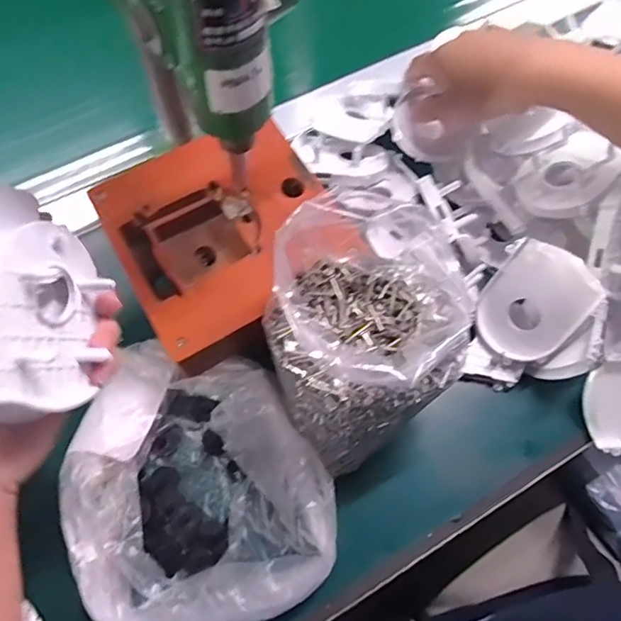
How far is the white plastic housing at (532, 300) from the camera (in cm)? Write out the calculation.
Opposite edges: (580, 258), (494, 352)
Actual size ≈ 9.3 cm
Apparent size = √((580 − 494)² + (352 − 258)²) = 127 px
Focal length ≈ 530 px
Distance from the camera = focal length × actual size ÷ apparent size = 530 × 9.3 ÷ 127 = 38.8 cm
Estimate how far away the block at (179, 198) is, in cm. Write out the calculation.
Opposite edges: (168, 152), (260, 344)
Actual size ≈ 15.7 cm
Apparent size = √((260 − 168)² + (344 − 152)²) = 213 px
Distance from the camera = focal length × actual size ÷ apparent size = 530 × 15.7 ÷ 213 = 39.1 cm
